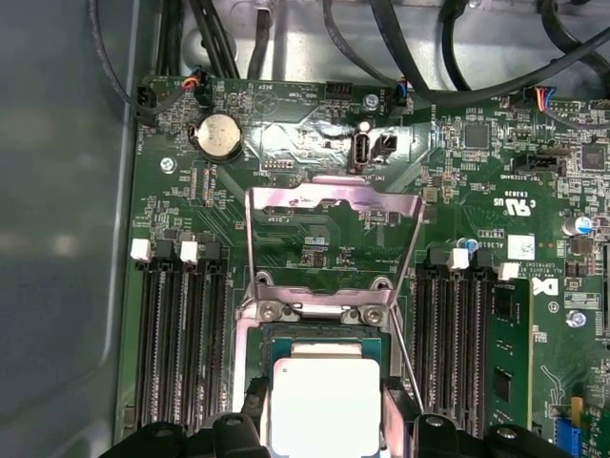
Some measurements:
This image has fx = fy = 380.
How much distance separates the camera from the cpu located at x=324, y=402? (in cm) Approx. 14.3 cm.
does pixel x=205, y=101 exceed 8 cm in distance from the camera Yes.
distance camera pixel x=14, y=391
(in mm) Approx. 111 mm.
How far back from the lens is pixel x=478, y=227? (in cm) Approx. 18.0 cm.
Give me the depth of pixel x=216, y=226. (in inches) Approx. 6.9 in.
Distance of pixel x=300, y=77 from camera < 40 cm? Yes.
